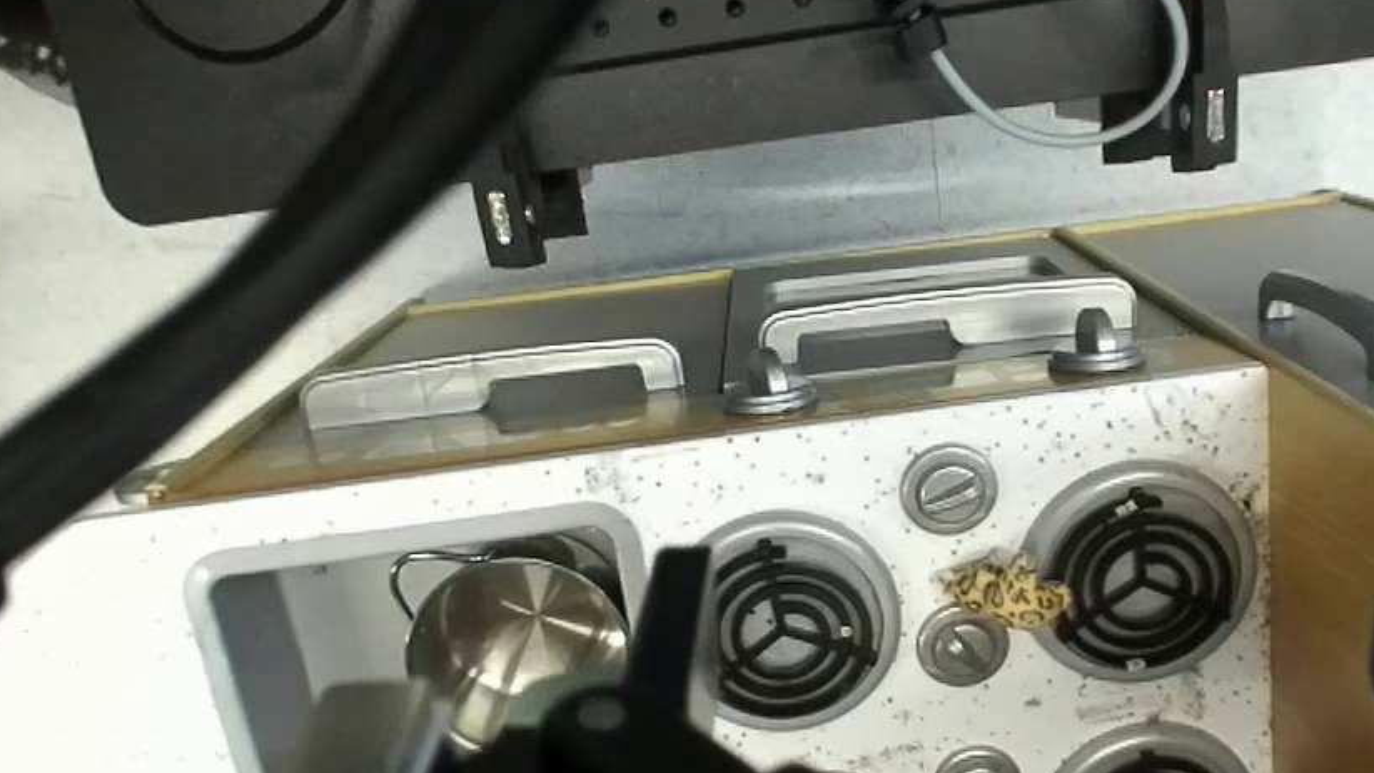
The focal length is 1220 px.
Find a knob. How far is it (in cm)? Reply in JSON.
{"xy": [960, 651], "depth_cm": 70.4}
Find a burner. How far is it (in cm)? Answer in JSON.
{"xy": [1144, 571], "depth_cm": 68.2}
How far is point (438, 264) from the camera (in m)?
1.181
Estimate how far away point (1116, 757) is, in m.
0.712
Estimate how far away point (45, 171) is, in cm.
112.3
